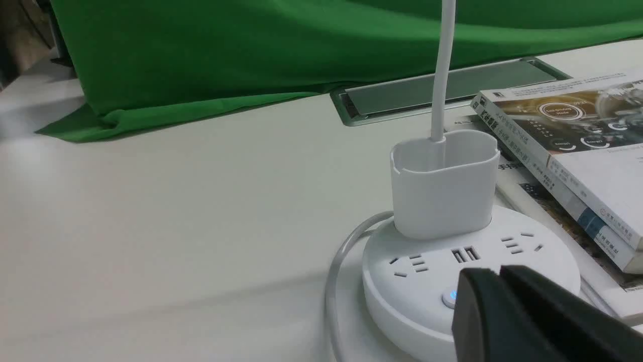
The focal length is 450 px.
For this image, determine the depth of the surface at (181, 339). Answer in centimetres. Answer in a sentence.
The surface at (181, 339) has a depth from the camera of 30.0cm.
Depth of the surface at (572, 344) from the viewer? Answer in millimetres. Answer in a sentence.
Measured from the camera, the surface at (572, 344) is 86mm away.
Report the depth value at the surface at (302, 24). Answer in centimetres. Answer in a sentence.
The surface at (302, 24) is at a depth of 56.8cm.
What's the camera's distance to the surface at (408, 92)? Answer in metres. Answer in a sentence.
The surface at (408, 92) sits 0.551m from the camera.
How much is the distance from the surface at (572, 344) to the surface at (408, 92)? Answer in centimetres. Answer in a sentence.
The distance from the surface at (572, 344) to the surface at (408, 92) is 49.0cm.
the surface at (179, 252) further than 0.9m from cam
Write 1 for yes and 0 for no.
0
